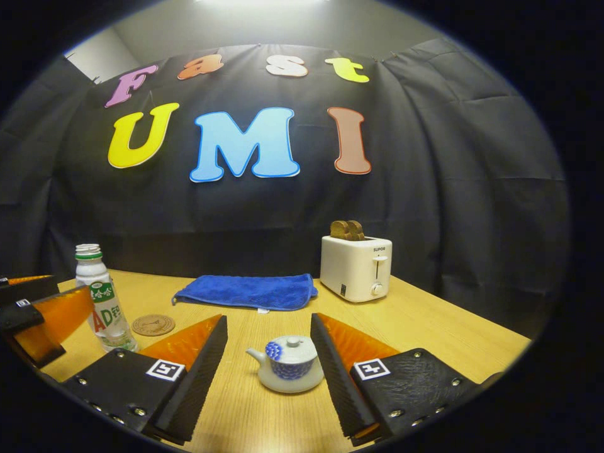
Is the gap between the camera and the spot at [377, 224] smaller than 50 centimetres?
Nope
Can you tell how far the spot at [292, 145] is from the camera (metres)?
Approx. 0.634 metres
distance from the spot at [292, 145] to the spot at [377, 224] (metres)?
Approx. 0.446 metres
